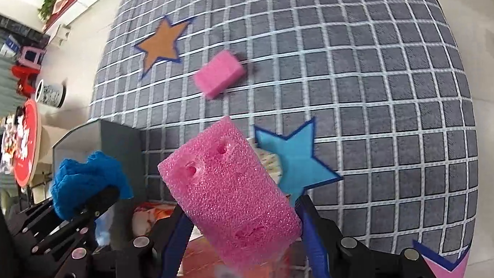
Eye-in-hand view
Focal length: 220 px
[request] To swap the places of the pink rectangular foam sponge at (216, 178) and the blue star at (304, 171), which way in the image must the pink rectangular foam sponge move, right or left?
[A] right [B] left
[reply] A
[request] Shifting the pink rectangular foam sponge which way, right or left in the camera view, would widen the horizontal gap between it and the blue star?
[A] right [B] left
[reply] B
